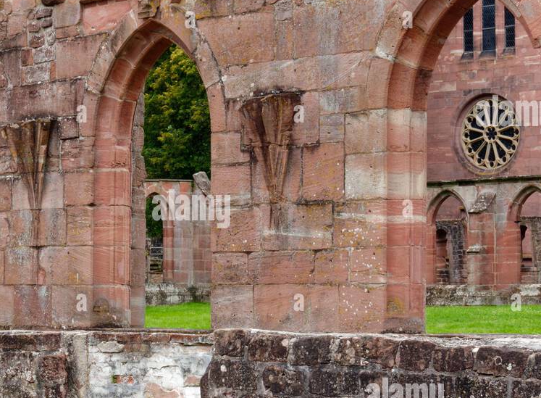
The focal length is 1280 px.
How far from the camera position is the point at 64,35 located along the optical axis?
1273 centimetres

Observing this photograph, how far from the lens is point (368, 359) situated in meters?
7.45

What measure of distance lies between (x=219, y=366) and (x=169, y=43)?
5423 millimetres

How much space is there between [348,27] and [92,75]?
2.77 metres

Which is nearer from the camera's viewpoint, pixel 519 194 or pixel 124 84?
pixel 124 84

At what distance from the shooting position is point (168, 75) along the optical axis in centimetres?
3203

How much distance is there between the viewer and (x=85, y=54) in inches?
494

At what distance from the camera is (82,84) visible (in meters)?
12.5

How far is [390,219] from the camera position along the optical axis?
10.9 metres

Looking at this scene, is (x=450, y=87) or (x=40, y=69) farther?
(x=450, y=87)

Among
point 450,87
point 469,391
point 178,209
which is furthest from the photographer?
point 450,87

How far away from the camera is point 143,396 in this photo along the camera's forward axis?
32.3ft

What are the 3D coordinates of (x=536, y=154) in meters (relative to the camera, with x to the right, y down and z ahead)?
(7.86, -1.30, 38.47)

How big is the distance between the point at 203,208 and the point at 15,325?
15.0m

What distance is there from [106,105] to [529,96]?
1079 inches

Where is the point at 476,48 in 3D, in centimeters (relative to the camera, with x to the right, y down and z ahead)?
(623, -453, 3933)

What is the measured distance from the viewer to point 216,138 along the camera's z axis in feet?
38.4

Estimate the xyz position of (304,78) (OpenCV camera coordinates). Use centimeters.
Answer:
(30, -105, 1125)

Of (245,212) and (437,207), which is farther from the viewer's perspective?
(437,207)

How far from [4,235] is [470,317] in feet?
28.0

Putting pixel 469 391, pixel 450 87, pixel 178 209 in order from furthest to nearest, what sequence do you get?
pixel 450 87, pixel 178 209, pixel 469 391

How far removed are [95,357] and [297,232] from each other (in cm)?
234

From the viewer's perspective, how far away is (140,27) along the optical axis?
1228 cm
